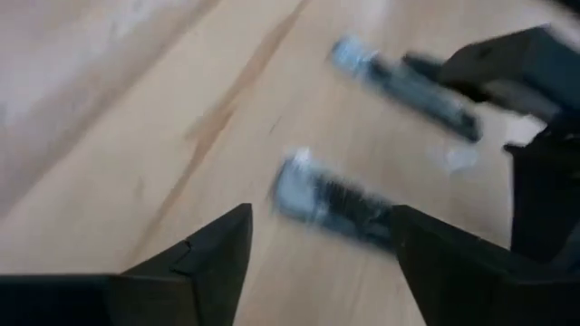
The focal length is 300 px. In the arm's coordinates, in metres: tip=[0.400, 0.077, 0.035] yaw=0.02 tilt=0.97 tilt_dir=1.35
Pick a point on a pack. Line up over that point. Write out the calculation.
Pack: at (331, 199)
Going straight down, the gripper lands at: (287, 245)
Offset right in the picture ≈ 0.024 m
Offset up in the picture ≈ 0.027 m
Picture right, in the arm's axes = (cos(yaw), sin(yaw)) = (cos(0.02), sin(0.02)) = (1.000, 0.020)
Picture up, in the arm's axes = (-sin(yaw), cos(yaw)) = (-0.020, 1.000)
Move = offset right * picture right + offset up * picture up = 0.024 * (1.000, 0.020) + 0.027 * (-0.020, 1.000) = (0.023, 0.027) m
New position = tip + move = (0.400, 0.077) + (0.023, 0.027) = (0.423, 0.104) m
Length of the move = sqrt(0.023^2 + 0.027^2) = 0.035 m
Lined up before moving (within 0.02 m)? 0.035 >= 0.02, so no
